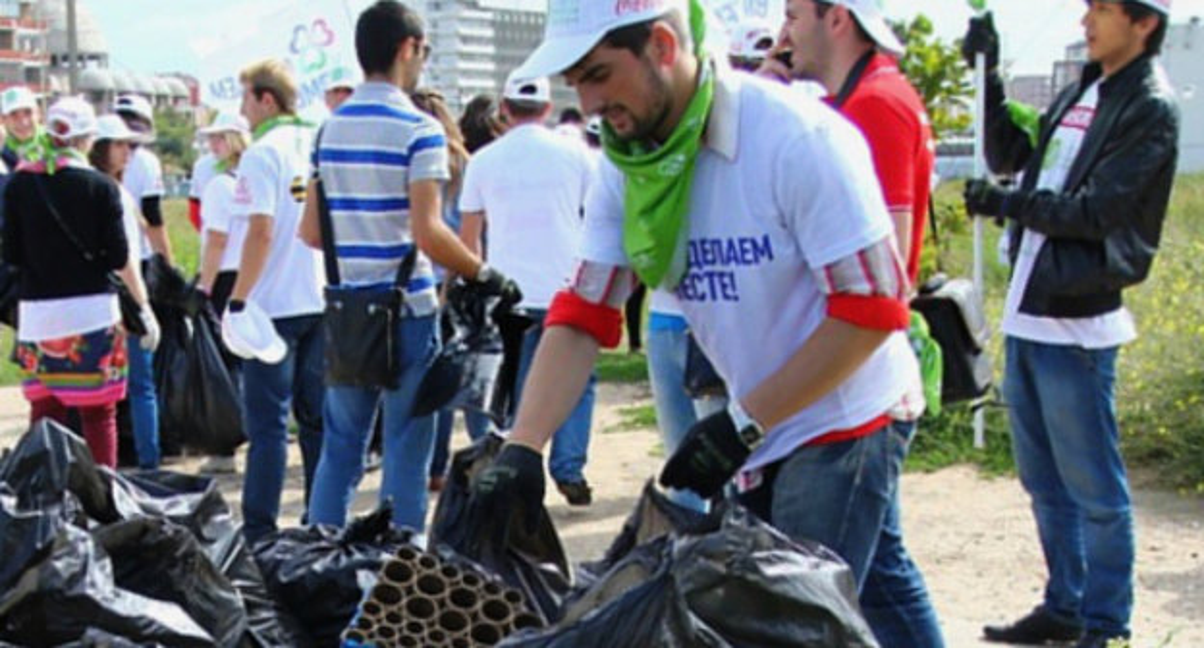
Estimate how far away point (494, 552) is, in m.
3.418
